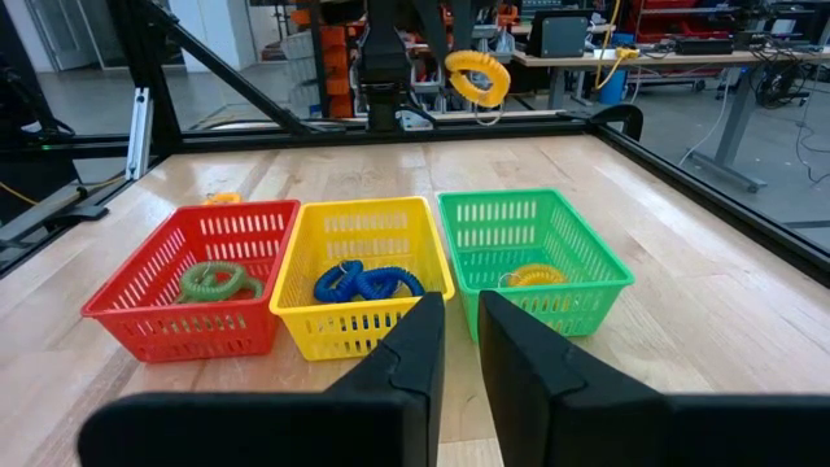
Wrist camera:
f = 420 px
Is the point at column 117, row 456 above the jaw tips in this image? No.
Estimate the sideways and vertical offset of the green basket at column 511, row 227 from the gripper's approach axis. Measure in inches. The alignment correction needed for the green basket at column 511, row 227 in the gripper frame is 2.9 in to the right and 2.9 in down.
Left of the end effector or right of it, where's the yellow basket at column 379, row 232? Should be left.
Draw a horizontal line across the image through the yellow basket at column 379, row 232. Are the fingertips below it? Yes.
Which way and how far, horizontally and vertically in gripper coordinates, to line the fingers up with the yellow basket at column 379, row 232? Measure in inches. You'd move 1.8 in to the left and 2.9 in down.
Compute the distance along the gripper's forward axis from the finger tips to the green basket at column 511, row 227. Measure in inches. Around 10.7 in forward.
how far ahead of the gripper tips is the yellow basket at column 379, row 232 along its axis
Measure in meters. 0.262 m from the fingertips.
